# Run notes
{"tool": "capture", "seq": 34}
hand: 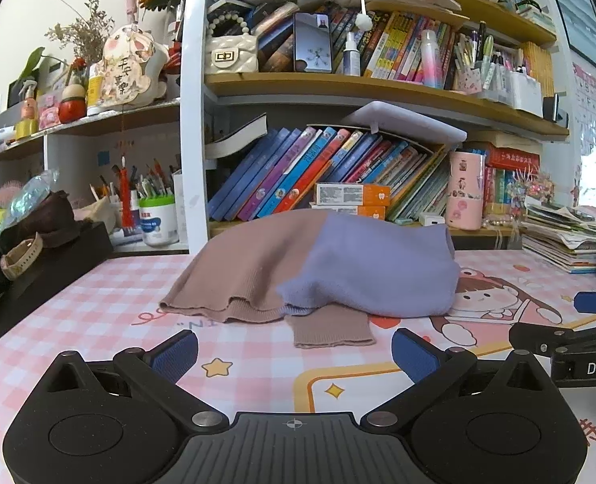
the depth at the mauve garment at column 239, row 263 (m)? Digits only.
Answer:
0.358
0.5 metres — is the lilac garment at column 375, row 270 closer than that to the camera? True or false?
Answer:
True.
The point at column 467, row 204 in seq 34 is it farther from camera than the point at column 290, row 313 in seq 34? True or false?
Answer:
True.
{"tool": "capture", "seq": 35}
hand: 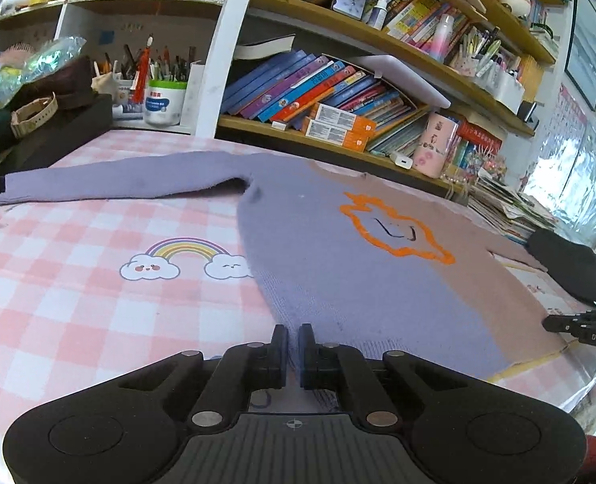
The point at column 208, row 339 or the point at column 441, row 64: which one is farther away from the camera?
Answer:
point at column 441, row 64
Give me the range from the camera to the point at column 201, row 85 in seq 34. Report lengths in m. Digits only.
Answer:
0.455
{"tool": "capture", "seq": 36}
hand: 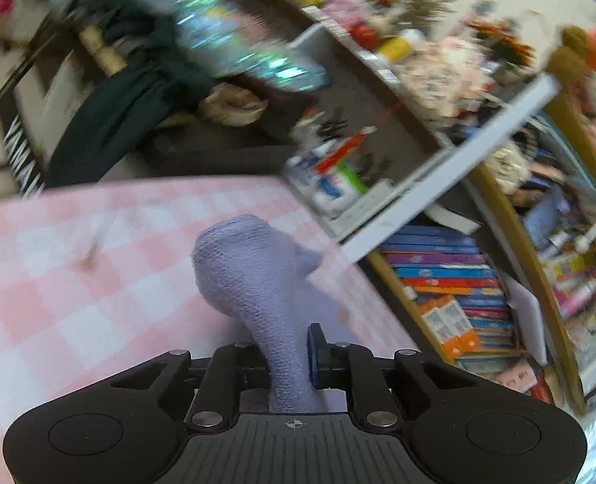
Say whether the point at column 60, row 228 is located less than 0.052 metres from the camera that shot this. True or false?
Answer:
False.
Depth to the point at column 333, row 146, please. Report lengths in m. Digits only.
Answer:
0.678
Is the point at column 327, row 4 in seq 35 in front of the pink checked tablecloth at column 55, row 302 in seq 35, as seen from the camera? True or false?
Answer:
False.
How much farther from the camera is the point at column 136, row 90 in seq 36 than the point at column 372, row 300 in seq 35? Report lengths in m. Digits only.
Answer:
0.045
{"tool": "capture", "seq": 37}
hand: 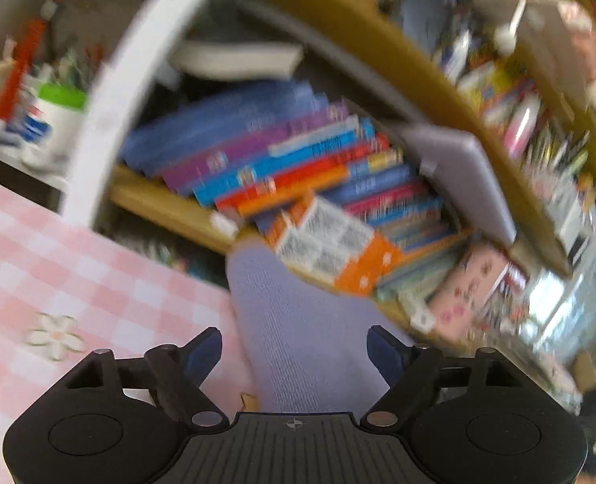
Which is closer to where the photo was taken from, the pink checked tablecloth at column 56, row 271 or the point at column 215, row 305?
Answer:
pink checked tablecloth at column 56, row 271
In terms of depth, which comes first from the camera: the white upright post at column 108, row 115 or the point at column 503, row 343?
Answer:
white upright post at column 108, row 115
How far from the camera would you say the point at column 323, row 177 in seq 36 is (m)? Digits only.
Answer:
0.608
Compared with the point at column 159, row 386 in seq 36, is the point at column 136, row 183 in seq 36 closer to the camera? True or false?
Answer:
False.
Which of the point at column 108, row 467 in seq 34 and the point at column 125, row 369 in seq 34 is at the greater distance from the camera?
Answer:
point at column 125, row 369 in seq 34
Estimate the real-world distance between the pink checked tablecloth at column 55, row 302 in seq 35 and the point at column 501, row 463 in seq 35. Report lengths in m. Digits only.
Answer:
0.210
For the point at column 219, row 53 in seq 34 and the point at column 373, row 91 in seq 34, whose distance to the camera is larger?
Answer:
point at column 373, row 91 in seq 34
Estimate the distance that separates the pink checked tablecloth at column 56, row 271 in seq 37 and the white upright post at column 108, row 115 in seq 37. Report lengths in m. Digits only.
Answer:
0.140
